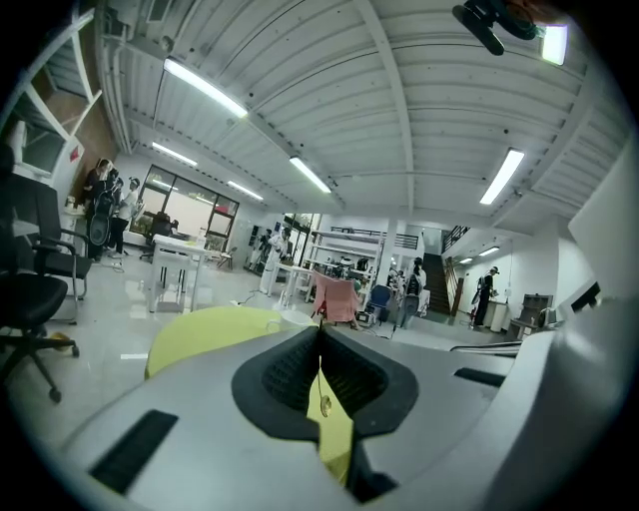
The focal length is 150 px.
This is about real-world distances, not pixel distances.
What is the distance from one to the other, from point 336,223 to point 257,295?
12.102 ft

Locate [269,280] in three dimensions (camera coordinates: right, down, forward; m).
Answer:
(-1.149, 0.656, 3.415)

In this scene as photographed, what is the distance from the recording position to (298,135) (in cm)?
229.0

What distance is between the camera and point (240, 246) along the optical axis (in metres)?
4.932

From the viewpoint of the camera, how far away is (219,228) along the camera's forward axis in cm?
444.6

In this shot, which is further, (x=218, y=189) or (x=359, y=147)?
(x=218, y=189)

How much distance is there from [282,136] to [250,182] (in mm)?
2293

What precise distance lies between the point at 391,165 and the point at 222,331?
10.775ft

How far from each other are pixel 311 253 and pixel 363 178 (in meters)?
2.640

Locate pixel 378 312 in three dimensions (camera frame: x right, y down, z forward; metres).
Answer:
(1.464, 1.454, 3.384)

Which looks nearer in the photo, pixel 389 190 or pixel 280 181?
pixel 389 190

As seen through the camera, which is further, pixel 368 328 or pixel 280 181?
pixel 280 181

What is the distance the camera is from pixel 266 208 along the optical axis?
537.3cm

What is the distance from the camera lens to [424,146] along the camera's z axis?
5.764ft

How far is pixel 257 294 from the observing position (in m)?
3.120

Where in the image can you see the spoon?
(323, 404)

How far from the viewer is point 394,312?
11.393ft

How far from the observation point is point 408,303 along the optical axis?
308.8 centimetres
